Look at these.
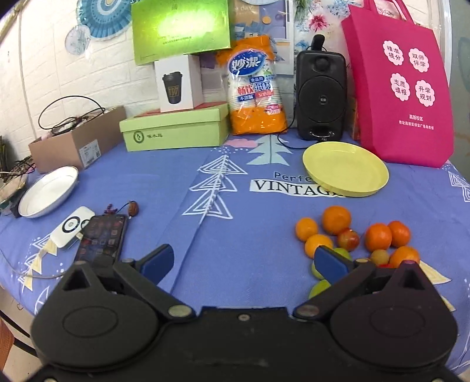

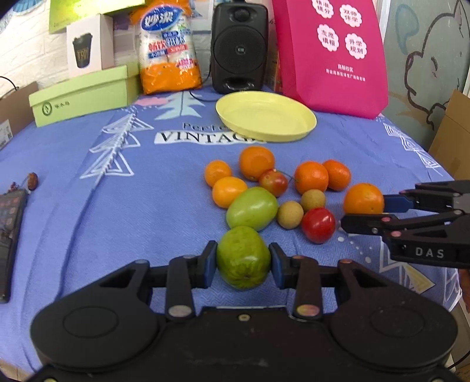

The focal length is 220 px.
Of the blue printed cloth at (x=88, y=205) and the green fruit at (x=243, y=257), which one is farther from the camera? blue printed cloth
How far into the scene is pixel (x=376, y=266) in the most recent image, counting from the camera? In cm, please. 16.4
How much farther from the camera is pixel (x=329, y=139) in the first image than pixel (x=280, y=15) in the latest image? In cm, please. 14.4
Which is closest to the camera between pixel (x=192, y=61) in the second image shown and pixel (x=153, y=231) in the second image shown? pixel (x=153, y=231) in the second image shown
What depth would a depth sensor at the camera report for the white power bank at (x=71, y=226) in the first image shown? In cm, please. 29.8
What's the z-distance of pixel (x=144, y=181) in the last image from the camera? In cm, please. 23.9
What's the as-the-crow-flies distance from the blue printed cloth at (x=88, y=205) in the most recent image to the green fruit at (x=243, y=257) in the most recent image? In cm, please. 18.7
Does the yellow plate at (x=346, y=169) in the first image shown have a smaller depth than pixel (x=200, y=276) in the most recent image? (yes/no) No
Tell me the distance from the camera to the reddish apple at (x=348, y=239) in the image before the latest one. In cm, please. 25.3
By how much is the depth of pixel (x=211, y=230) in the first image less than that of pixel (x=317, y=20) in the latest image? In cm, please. 6.2
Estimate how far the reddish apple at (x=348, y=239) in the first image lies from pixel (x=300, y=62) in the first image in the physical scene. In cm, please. 41.2
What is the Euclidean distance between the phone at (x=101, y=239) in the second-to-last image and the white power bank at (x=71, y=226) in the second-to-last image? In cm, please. 9.0
